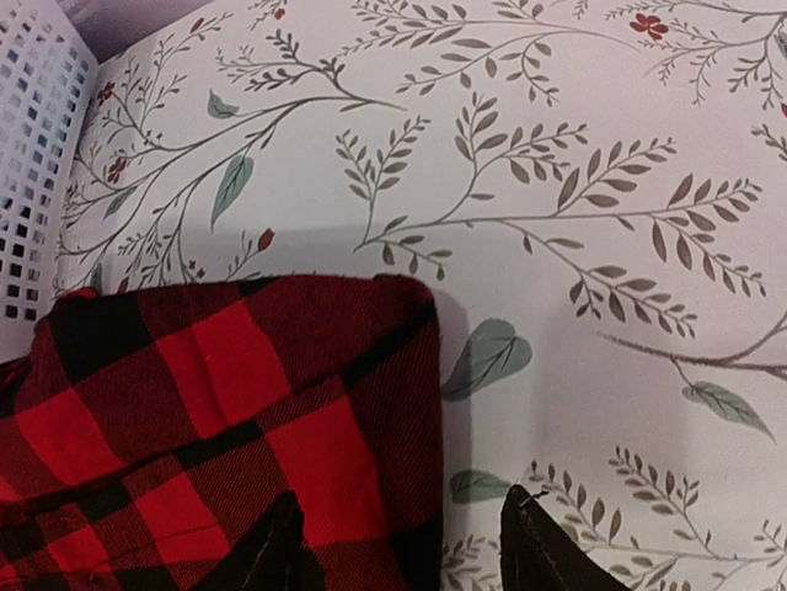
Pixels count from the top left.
To reach the flannel near x=167, y=413, the white plastic basket near x=42, y=159 would have to move horizontally in the image, toward the right.
The way the flannel near x=167, y=413 must go, vertically in the frame, to land at the white plastic basket near x=42, y=159 is up.
